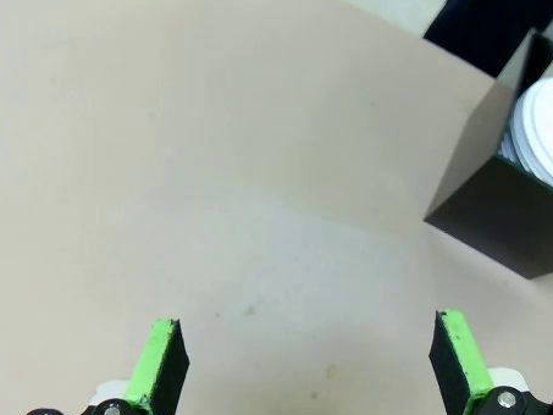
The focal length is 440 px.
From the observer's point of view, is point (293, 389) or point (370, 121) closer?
point (293, 389)

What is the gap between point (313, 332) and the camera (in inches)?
13.16

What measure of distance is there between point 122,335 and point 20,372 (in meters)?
0.110

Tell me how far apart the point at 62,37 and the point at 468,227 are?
0.441 metres

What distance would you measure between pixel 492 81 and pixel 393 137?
0.129 meters

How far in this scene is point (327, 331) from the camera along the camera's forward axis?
0.334 meters

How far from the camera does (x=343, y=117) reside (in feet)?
1.257

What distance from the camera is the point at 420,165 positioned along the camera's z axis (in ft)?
1.212

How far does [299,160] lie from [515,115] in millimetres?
181

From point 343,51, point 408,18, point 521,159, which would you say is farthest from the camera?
point 408,18

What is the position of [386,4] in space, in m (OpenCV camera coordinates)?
(0.401, -0.749, 1.487)

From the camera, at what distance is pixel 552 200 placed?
221 millimetres

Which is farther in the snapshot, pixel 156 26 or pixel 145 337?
pixel 156 26

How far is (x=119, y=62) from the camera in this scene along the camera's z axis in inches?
16.03

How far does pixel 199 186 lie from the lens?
1.211 ft

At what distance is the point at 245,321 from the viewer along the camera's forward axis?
13.30 inches

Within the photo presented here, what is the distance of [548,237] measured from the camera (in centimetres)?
25.9

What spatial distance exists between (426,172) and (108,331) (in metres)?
0.299

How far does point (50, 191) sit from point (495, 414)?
1.284 feet

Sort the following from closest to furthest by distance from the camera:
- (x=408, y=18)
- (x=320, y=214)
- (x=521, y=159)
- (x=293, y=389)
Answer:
(x=521, y=159)
(x=293, y=389)
(x=320, y=214)
(x=408, y=18)

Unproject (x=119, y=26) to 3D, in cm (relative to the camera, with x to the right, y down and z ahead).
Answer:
(-16.5, -19.0, 42.1)

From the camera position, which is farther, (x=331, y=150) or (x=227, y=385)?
(x=331, y=150)

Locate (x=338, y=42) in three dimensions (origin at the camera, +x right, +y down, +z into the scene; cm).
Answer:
(5.9, -15.9, 40.6)
